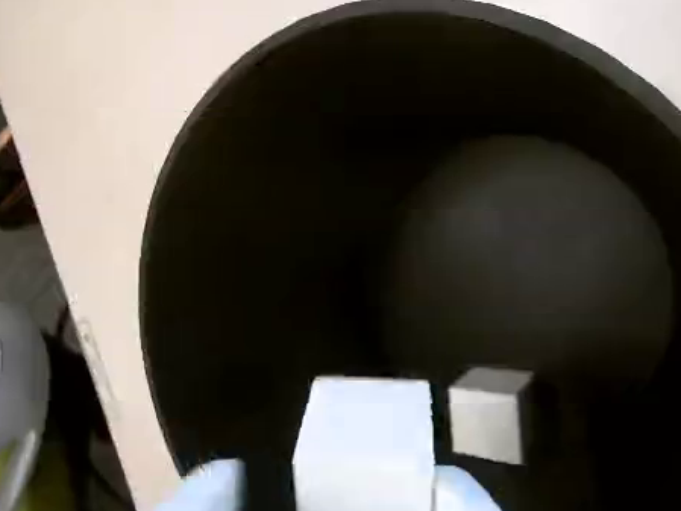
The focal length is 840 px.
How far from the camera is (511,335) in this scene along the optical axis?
0.695 feet

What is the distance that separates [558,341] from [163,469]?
0.572 feet

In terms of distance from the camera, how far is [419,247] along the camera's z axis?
224 millimetres

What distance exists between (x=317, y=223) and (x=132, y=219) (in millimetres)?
114

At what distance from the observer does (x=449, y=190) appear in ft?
0.707

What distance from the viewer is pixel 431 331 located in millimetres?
225

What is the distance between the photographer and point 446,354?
22.3 centimetres

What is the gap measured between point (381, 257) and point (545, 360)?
52 millimetres

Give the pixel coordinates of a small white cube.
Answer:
(364, 467)

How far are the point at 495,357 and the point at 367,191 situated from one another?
0.055 metres

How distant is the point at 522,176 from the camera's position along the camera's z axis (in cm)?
20.5

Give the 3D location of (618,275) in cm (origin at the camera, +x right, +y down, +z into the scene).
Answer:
(6.7, 0.5, 19.4)

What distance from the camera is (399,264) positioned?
22.8cm

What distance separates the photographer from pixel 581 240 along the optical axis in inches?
7.81

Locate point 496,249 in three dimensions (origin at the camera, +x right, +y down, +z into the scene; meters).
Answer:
(0.040, -0.002, 0.212)
